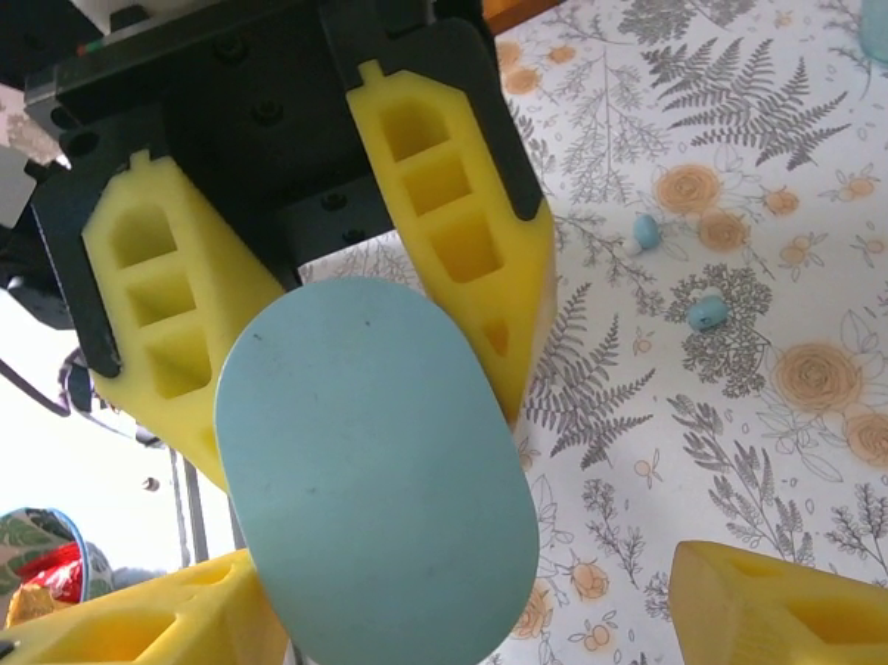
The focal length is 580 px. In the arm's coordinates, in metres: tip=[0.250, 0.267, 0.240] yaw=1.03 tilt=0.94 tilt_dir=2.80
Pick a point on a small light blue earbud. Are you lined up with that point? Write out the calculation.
Small light blue earbud: pixel (710, 313)
Where the gripper would land if it went straight down: (483, 572)
Gap right in the image ≈ 0.080 m
Gap up in the image ≈ 0.155 m
Image right, in the arm's axes = (cos(yaw), sin(yaw)) = (cos(1.03), sin(1.03)) = (0.515, 0.857)
Image up, in the arm's axes = (-sin(yaw), cos(yaw)) = (-0.857, 0.515)
Move = gap right × image right + gap up × image up = 0.080 × (0.515, 0.857) + 0.155 × (-0.857, 0.515) = (-0.092, 0.148) m
Target = tip + move = (0.250, 0.267) + (-0.092, 0.148) = (0.158, 0.415) m
Distance to move = √((-0.092)² + 0.148²) = 0.174 m
Lined up (within 0.02 m)? 0.174 ≥ 0.02, so no
